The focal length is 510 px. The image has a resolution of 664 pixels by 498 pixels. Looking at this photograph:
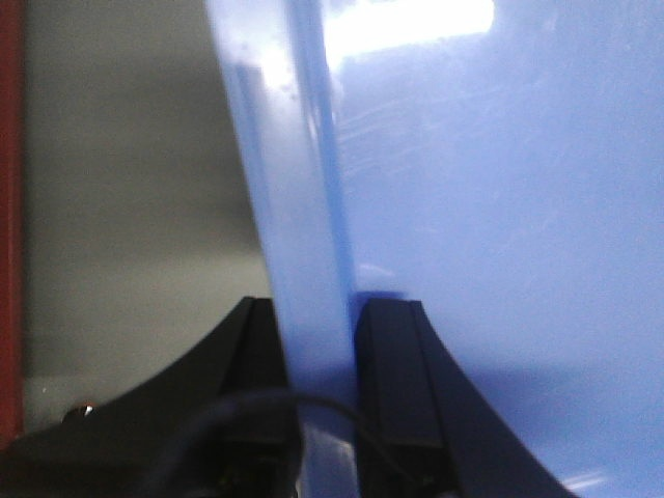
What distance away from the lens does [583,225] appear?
0.136 meters

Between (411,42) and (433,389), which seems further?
(411,42)

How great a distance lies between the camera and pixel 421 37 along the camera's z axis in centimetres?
12.0

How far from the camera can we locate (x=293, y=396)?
86 millimetres

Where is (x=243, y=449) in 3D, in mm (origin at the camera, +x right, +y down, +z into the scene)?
(-11, 31, 72)

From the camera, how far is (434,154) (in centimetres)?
12.6

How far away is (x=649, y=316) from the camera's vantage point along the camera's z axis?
150 millimetres

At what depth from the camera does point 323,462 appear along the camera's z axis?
0.302 ft

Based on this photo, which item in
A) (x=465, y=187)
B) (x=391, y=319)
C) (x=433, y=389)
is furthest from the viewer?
(x=465, y=187)

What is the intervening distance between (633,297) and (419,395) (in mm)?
101

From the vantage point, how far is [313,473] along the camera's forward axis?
0.094 m

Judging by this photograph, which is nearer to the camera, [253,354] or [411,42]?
[253,354]

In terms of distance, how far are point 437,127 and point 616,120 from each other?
48 mm

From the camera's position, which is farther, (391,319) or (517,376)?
(517,376)

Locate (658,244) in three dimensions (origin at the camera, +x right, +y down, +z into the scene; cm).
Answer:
(9.3, 0.5, 14.2)

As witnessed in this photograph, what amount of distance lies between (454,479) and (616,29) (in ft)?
0.382

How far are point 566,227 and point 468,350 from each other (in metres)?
0.043

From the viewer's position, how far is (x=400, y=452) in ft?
0.227

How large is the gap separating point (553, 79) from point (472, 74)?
0.82 inches

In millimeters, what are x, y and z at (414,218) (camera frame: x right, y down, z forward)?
(24, -2, 130)

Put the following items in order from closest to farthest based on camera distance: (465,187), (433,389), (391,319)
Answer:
(433,389), (391,319), (465,187)

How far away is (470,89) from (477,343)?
6.9 centimetres

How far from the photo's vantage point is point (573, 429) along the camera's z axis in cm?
15.7
